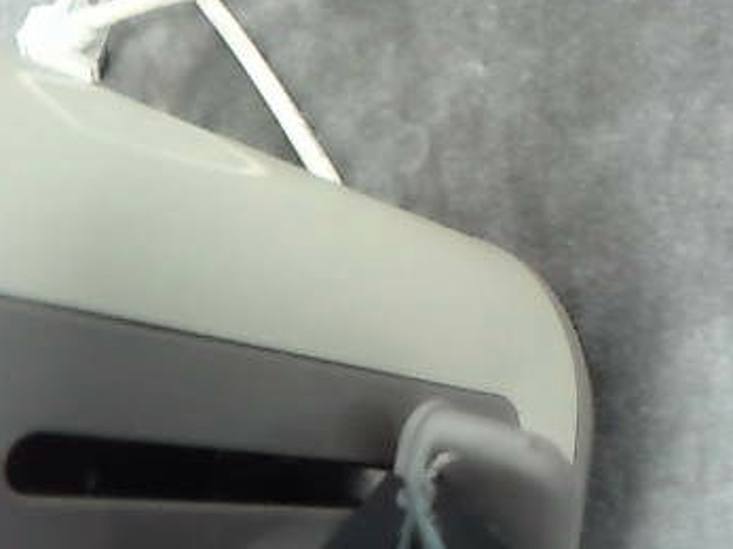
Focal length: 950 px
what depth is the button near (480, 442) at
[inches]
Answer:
6.0 in
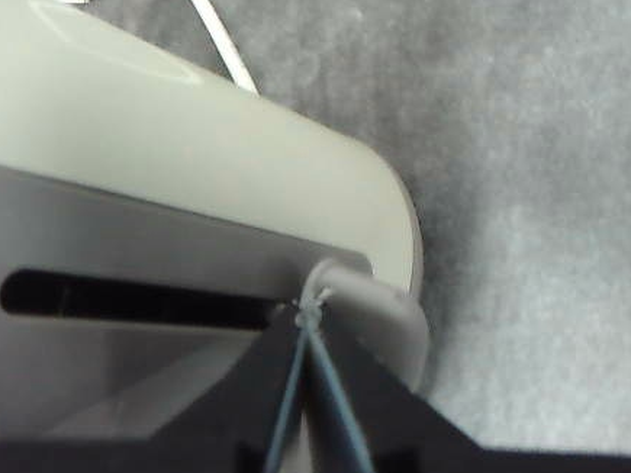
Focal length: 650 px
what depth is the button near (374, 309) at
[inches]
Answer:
6.2 in
